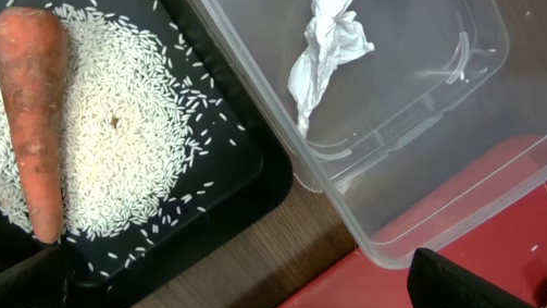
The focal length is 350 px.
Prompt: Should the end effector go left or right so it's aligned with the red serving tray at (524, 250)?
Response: Pretty sure it's right.

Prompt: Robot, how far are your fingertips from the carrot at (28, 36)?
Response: Something like 16.8cm.

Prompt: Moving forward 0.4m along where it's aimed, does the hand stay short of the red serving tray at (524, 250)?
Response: No

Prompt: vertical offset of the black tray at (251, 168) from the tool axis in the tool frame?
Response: For the arm to point straight at the black tray at (251, 168), its up/down shift in the gripper's own frame is 5.8cm down.

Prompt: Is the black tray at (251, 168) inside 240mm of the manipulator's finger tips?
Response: Yes

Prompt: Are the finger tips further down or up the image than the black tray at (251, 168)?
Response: The finger tips are further down in the image.

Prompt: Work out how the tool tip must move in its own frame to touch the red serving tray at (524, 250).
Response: Shift 25.2cm to the right, 15.0cm down and 16.5cm forward.

